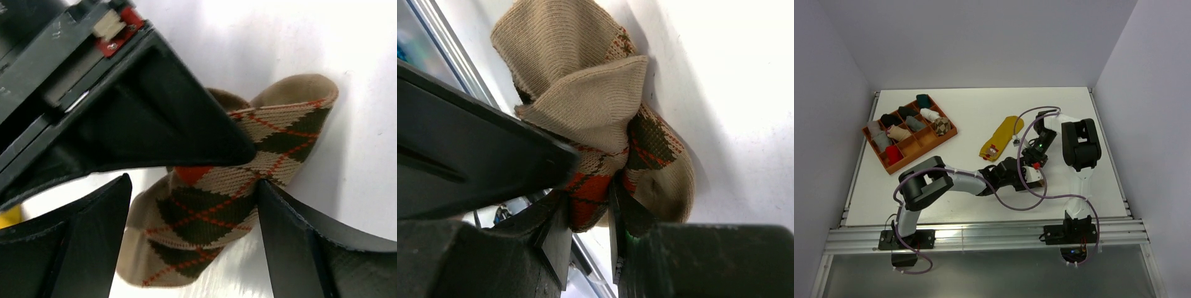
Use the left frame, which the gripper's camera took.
> Report the point-to-point distance between the orange-brown-cream argyle sock at (213, 212) and the surface at (18, 221).
7.9 inches
> I'm wondering how far the surface at (176, 60) is from the surface at (262, 189).
2.9 inches
> Work out how far the orange-brown-cream argyle sock at (213, 212) is from the camera's viewpoint.
5.7 inches
> What's the camera-distance offset of the surface at (18, 221) beyond the surface at (262, 189)?
4.3 inches
